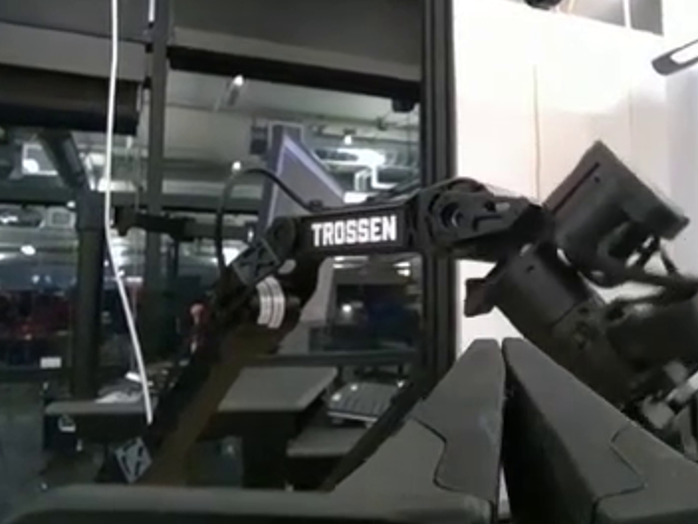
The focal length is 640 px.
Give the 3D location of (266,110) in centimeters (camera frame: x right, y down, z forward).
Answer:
(-43.0, -82.0, 354.3)

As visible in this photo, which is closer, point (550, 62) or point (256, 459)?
point (256, 459)

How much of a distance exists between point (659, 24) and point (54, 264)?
3.511 m

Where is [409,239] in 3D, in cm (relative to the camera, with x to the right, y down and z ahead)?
(4.9, -1.8, 49.9)

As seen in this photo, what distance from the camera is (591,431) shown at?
68 millimetres

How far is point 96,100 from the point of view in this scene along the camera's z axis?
317.0 cm

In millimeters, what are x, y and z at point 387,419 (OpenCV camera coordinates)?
(53, 206, 844)

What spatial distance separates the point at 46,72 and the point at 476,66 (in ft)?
6.684

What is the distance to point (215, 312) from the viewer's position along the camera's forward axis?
1.994 feet

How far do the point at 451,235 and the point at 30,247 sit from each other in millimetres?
3362

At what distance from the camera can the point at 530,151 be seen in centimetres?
320.8

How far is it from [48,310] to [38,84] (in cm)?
109.3

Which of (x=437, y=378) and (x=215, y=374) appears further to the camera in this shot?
(x=437, y=378)

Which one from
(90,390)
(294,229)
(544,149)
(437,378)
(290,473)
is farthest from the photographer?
(544,149)

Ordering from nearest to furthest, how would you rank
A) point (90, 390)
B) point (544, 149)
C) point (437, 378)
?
1. point (437, 378)
2. point (90, 390)
3. point (544, 149)

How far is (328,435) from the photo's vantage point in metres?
1.278

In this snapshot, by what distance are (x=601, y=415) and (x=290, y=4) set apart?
3.707 meters

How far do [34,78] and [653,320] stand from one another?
3.289 m

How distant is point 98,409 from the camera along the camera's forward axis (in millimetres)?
1258

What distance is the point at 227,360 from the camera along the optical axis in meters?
0.607

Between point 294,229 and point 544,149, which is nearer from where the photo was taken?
point 294,229

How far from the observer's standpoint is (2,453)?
329.8cm

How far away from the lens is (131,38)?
3.324 m
